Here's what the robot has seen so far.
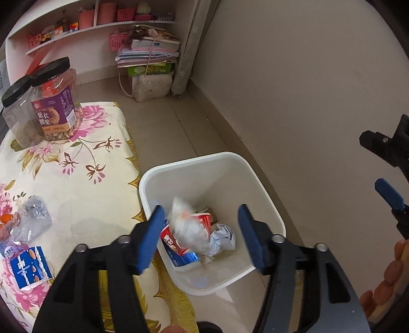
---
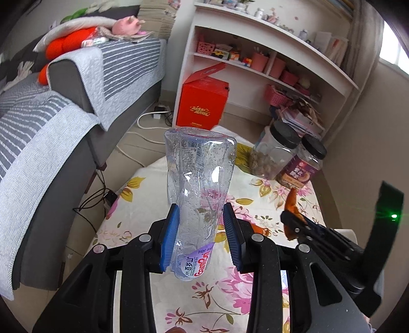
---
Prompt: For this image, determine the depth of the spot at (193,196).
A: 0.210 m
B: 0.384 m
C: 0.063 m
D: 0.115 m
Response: D

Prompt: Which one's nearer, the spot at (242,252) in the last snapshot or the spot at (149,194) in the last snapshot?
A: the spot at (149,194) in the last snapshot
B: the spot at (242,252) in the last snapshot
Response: B

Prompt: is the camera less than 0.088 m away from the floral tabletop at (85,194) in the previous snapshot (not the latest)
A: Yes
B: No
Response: B

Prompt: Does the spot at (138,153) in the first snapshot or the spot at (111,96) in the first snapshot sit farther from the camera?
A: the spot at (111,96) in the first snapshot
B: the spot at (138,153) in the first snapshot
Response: A

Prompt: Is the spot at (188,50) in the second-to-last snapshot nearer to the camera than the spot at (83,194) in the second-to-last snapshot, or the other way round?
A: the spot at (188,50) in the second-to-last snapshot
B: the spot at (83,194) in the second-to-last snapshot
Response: B

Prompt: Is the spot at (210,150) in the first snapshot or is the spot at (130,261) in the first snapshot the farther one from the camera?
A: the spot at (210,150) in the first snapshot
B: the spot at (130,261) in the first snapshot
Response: A

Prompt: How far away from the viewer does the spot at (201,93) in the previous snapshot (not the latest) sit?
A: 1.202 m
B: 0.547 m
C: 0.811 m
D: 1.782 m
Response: C

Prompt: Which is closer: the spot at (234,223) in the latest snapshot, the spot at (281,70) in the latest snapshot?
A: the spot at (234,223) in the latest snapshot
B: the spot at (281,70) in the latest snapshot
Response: A

